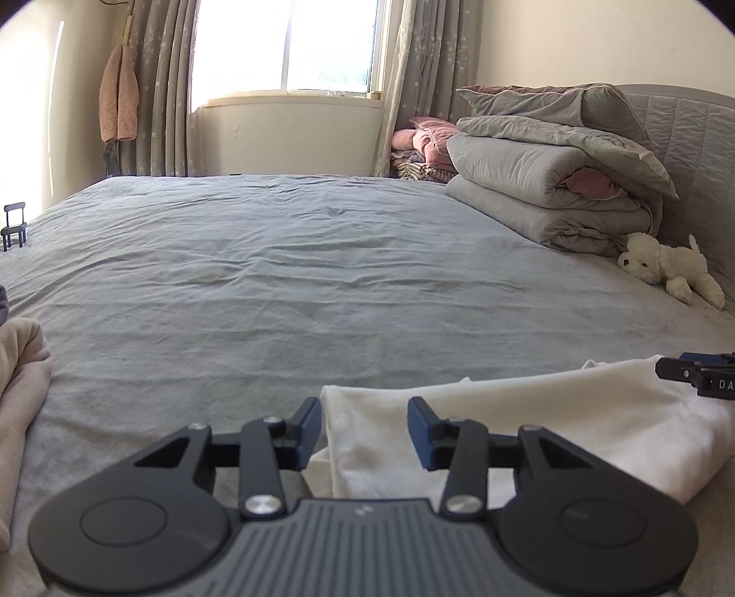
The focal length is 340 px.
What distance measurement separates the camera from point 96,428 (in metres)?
0.171

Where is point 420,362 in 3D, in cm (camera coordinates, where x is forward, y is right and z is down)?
(28.0, 4.8, 3.2)

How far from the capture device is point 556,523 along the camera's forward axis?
0.049m

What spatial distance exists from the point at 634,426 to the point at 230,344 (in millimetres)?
344

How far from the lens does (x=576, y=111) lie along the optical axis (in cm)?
64.0

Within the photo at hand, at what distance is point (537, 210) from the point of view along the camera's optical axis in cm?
70.8

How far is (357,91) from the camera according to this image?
7.059 ft

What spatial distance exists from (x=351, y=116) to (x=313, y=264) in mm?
2164

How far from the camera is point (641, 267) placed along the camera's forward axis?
56.9 cm

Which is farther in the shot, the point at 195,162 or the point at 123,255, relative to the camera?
the point at 195,162

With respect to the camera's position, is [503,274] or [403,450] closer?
[403,450]

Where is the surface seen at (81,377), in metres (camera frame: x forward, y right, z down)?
(0.206, -0.228, 0.044)

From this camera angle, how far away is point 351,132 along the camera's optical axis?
2.165 m

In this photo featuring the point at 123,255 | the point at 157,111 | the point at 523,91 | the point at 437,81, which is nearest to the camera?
the point at 123,255

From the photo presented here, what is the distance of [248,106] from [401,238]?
211.1 centimetres

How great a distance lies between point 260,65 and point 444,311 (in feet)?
8.250

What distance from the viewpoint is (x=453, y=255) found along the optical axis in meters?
0.542

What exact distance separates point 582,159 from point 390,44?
204.1 cm

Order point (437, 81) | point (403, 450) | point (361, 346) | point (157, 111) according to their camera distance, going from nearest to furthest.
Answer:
1. point (403, 450)
2. point (361, 346)
3. point (157, 111)
4. point (437, 81)

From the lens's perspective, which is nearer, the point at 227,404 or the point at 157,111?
the point at 227,404

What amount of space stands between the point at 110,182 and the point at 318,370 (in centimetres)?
147.4

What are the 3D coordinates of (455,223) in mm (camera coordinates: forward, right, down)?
(777, 223, -239)

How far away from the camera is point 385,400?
206 millimetres
